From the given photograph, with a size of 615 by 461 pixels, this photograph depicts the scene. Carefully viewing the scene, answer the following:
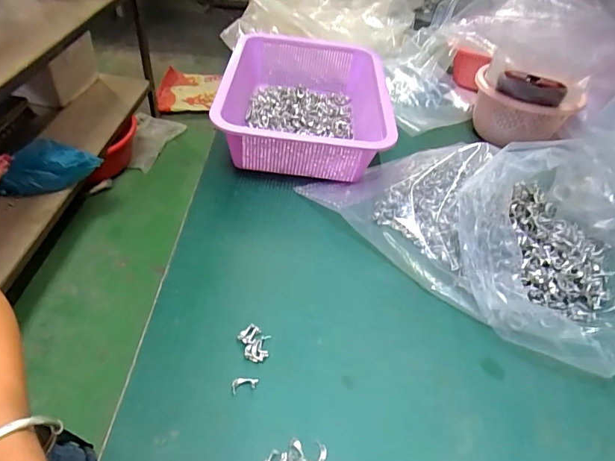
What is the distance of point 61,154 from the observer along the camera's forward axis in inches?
45.51

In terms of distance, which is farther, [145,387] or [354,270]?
[354,270]

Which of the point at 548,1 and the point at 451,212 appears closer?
the point at 451,212

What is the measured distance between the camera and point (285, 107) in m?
0.614

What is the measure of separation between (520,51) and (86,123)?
138.5 centimetres

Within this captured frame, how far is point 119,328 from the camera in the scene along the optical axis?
43.85 inches

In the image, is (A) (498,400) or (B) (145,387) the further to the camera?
(A) (498,400)

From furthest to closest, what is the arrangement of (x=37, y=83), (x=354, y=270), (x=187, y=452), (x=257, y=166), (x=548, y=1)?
(x=37, y=83), (x=548, y=1), (x=257, y=166), (x=354, y=270), (x=187, y=452)

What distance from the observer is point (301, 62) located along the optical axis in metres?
0.728

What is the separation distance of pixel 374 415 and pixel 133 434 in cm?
18.6

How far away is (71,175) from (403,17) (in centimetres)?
95.9

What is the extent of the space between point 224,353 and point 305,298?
3.92 inches

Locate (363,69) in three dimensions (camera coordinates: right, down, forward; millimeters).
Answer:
(89, -263, 699)

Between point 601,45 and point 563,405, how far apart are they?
0.537 meters

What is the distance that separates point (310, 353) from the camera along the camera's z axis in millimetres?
378

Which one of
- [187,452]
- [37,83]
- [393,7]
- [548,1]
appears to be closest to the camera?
[187,452]

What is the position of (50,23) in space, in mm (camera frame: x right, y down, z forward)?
(-759, -611, 1183)

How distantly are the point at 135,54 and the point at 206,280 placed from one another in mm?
2035

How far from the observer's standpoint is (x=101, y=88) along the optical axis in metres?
1.564

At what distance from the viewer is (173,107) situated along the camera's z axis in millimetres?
1903

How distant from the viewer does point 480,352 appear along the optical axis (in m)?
0.402

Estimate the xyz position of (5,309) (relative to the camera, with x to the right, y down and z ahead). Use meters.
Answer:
(-0.230, 0.060, 0.302)

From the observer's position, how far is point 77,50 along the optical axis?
1.455 meters
